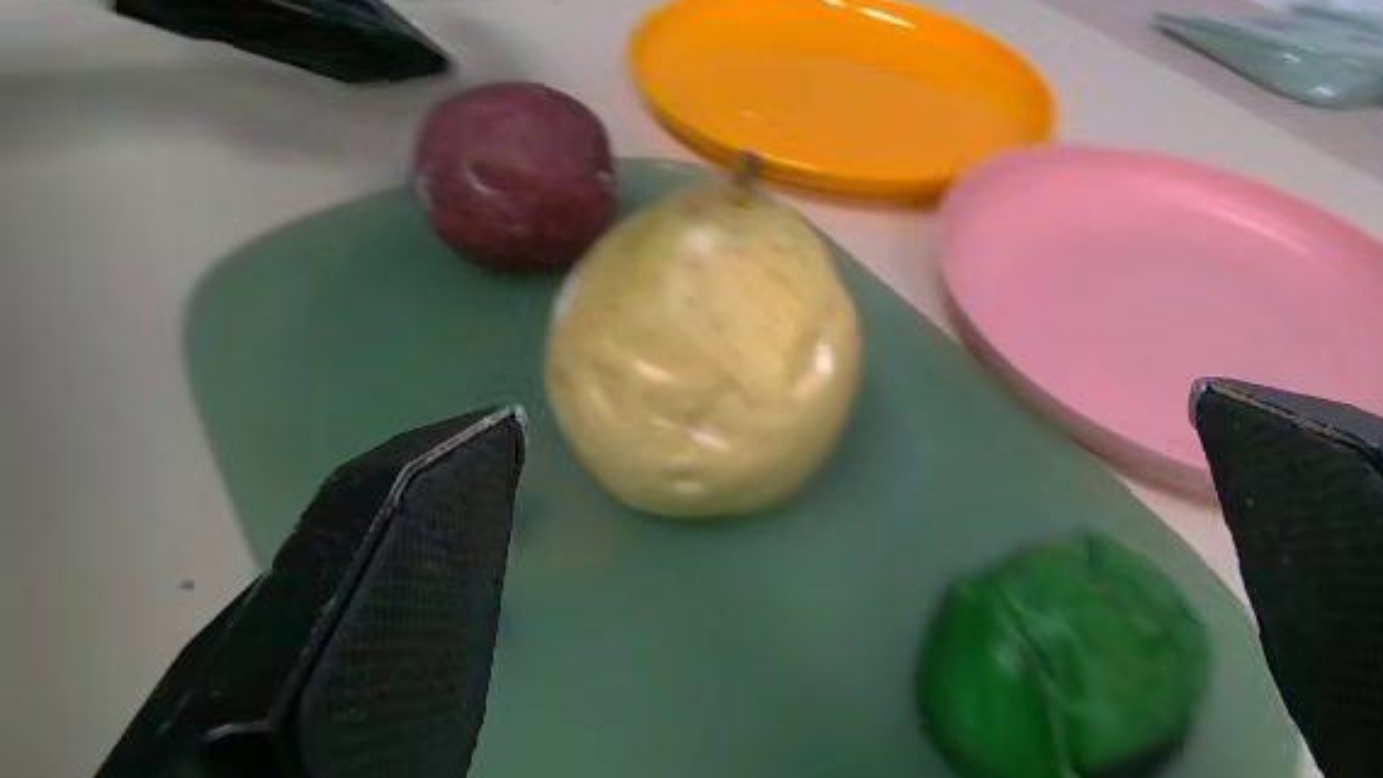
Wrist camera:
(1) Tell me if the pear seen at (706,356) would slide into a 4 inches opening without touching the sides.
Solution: yes
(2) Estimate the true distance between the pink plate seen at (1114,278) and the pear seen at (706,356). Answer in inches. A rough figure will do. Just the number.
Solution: 9
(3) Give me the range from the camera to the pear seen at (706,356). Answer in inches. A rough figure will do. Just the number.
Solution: 8
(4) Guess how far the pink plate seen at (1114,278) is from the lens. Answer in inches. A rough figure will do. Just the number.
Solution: 14
